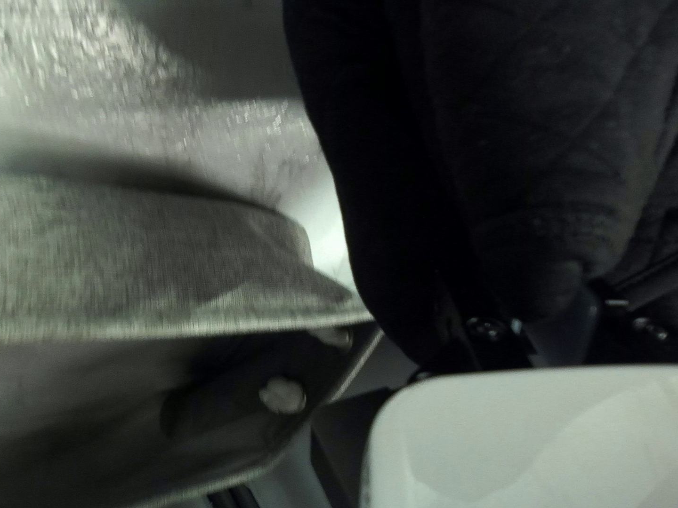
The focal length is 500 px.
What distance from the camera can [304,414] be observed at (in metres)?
0.43

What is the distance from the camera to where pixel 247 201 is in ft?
1.21

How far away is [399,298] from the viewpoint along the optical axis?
0.488 feet

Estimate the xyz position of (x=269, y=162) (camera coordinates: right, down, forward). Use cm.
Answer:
(-5.1, -6.6, 35.7)

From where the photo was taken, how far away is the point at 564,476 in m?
0.07

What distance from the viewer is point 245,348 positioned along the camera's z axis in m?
0.46

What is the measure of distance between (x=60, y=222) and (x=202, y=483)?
0.866 ft

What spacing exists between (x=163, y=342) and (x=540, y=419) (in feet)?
1.24

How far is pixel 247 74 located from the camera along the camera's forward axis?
0.29 metres

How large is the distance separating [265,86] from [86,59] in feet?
0.35

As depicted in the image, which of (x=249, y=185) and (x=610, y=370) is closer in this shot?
(x=610, y=370)

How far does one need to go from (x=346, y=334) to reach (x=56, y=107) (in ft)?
0.86

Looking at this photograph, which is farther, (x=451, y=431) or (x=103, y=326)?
(x=103, y=326)

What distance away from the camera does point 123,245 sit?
0.24 meters

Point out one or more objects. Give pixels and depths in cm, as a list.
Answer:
- basket (110, 268): 22.5 cm

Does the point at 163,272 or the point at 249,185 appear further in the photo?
the point at 249,185

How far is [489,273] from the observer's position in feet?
0.40

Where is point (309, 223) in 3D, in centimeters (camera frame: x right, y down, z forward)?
(-2.7, -2.7, 43.7)
